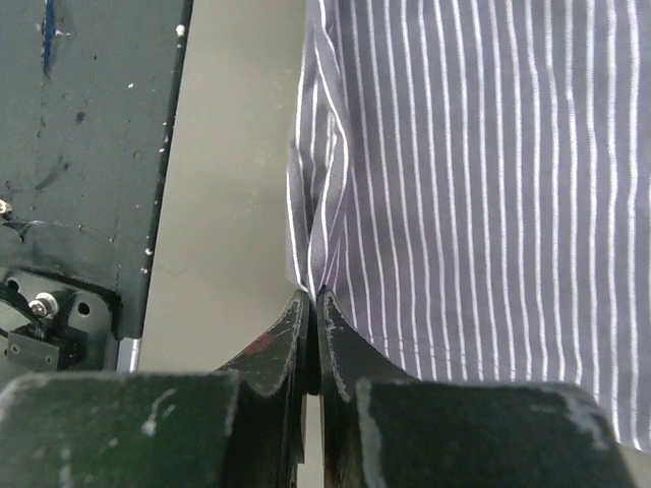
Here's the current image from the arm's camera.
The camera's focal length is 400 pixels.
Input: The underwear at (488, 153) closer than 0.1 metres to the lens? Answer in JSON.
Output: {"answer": false}
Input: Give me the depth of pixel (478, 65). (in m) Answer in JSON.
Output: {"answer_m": 0.154}
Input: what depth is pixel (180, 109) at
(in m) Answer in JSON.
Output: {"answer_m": 0.178}
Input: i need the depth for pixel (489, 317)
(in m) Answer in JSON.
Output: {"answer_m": 0.175}
